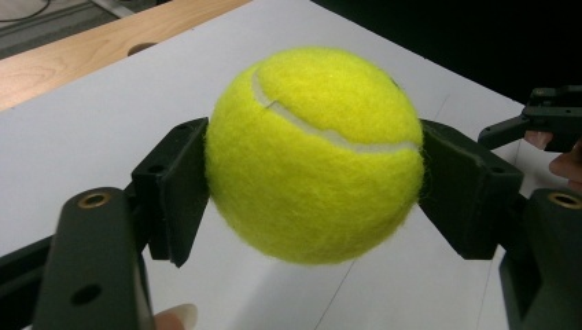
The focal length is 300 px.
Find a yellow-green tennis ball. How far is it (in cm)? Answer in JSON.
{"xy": [313, 135], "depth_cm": 7.6}
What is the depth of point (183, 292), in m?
0.184
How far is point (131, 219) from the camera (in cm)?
6.9
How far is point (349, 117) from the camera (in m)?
0.077
